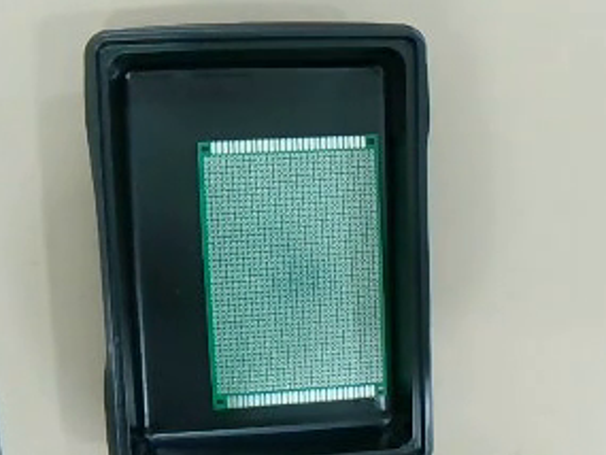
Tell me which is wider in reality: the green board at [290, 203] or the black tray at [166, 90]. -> black tray
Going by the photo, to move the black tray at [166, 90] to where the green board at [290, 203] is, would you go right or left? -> right
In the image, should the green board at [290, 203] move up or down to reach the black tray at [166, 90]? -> up
